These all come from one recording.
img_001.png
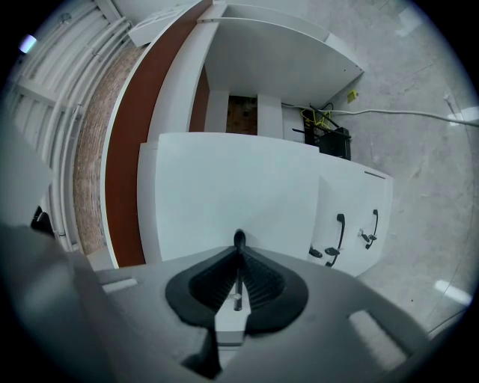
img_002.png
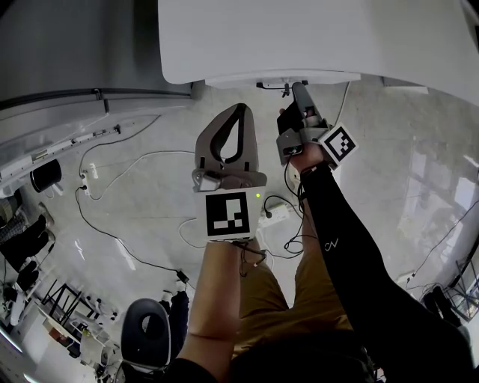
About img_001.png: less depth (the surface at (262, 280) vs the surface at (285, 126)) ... the surface at (262, 280)
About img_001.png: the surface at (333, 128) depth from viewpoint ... 17.9 inches
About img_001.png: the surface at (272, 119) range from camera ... 21.9 inches
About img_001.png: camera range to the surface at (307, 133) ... 24.6 inches
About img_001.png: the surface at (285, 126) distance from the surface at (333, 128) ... 11.1 inches
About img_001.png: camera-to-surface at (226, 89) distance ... 19.9 inches
